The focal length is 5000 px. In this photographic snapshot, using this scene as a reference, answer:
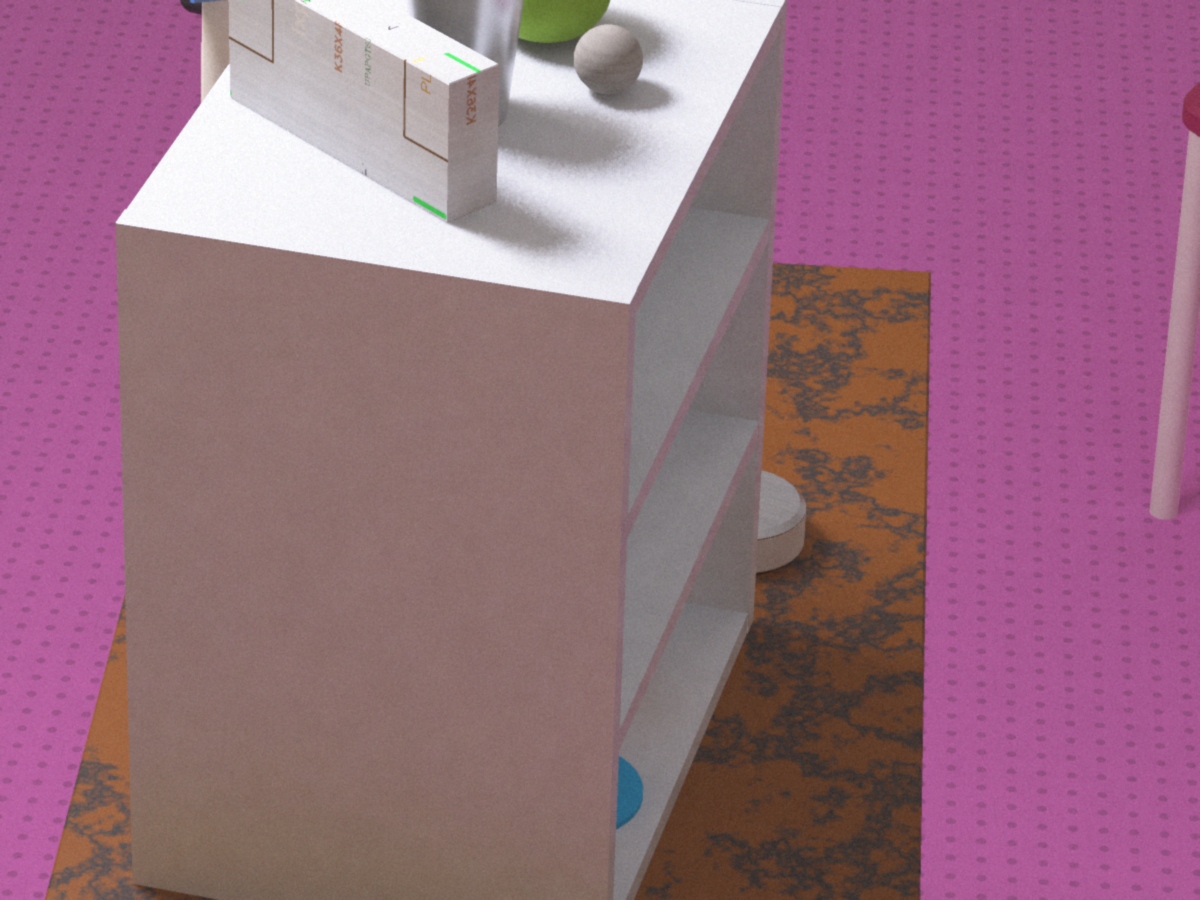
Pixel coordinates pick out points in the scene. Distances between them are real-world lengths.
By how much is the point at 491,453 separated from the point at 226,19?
21.68 inches

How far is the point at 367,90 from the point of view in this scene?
275.3 cm

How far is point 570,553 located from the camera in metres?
2.77

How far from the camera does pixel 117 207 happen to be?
545.0 cm

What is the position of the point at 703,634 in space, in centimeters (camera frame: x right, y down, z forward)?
(6.6, 11.7, 318.2)

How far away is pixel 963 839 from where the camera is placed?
14.816ft

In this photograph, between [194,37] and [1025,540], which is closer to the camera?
[1025,540]

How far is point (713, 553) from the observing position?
125.47 inches

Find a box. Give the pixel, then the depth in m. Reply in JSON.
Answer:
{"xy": [373, 95], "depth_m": 2.751}

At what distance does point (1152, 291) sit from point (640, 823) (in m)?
2.45

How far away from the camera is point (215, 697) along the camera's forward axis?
2.88 m

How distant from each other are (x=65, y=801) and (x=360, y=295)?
74.36 inches

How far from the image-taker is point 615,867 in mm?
2971

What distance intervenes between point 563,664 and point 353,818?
0.594 ft

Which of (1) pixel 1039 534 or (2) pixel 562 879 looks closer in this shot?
(2) pixel 562 879

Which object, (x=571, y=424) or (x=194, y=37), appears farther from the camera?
(x=194, y=37)

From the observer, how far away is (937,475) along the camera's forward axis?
503.6 centimetres

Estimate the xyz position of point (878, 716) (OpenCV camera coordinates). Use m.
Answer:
(0.175, 0.167, 3.138)
